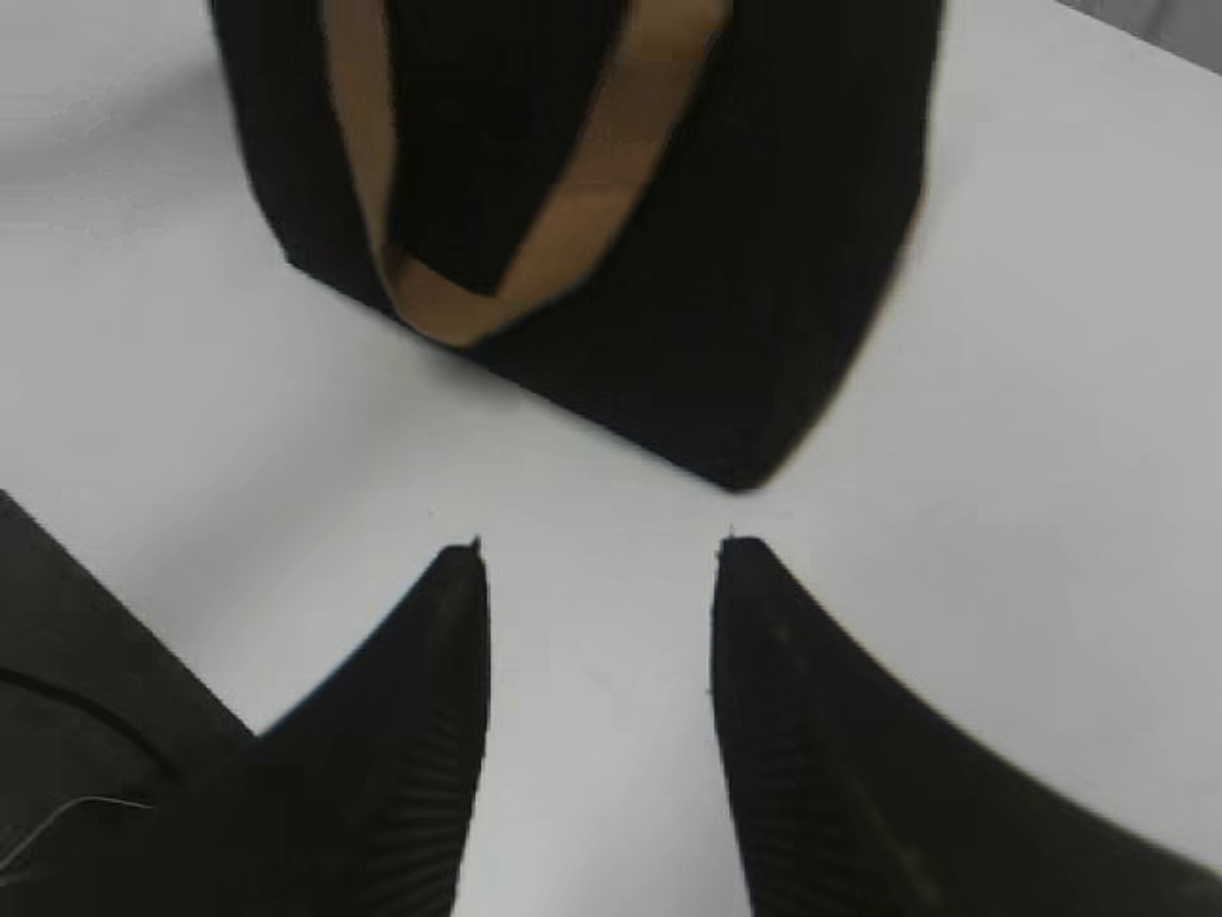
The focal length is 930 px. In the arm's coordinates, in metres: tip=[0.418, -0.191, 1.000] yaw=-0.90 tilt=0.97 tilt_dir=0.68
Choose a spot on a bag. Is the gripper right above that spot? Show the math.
Bag: pixel (762, 287)
Where the gripper would land: (603, 860)
Gap right in the picture: about 0.053 m
Gap up in the picture: about 0.154 m
Picture right, in the arm's axes = (cos(yaw), sin(yaw)) = (cos(-0.90), sin(-0.90)) = (0.622, -0.783)
Picture up, in the arm's axes = (-sin(yaw), cos(yaw)) = (0.783, 0.622)
Move = gap right * picture right + gap up * picture up = 0.053 * (0.622, -0.783) + 0.154 * (0.783, 0.622) = (0.154, 0.054) m
Goal = tip + move = (0.418, -0.191) + (0.154, 0.054) = (0.572, -0.137) m
Distance to move = sqrt(0.154^2 + 0.054^2) = 0.163 m
Lined up (within 0.02 m)? 0.163 >= 0.02, so no
